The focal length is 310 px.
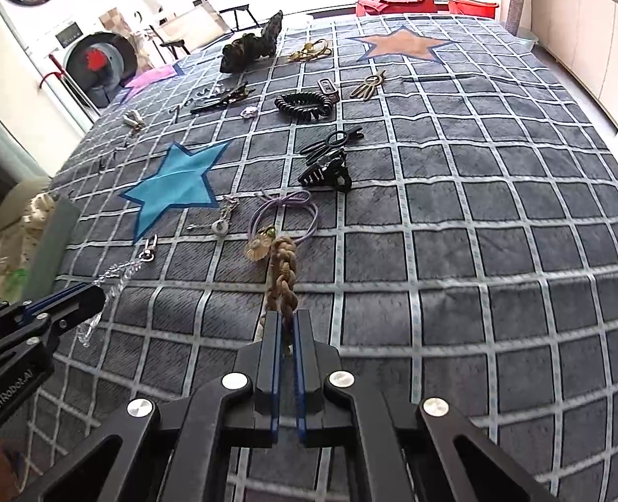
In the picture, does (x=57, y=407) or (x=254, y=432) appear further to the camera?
(x=57, y=407)

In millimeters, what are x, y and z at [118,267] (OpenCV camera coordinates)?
(-161, 15, 225)

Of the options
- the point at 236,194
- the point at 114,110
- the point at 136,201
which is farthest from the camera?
the point at 114,110

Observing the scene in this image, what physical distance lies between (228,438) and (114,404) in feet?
0.534

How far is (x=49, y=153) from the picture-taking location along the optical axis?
819 millimetres

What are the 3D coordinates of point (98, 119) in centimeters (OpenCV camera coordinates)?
(-41.2, -26.2, 46.2)

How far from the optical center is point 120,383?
6.65 inches

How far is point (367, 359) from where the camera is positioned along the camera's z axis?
0.493ft

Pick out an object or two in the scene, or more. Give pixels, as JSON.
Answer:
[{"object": "braided tan bracelet", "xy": [283, 275]}]

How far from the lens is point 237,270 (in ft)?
0.643

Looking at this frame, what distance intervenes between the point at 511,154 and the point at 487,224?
0.261 feet

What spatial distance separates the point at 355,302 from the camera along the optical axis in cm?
16.9

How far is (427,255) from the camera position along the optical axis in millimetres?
173

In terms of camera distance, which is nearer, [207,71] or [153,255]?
[153,255]

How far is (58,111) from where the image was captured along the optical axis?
34.15 inches

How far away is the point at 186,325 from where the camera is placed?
0.183m

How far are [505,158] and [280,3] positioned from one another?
2132 millimetres

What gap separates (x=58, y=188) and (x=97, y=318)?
0.308 meters
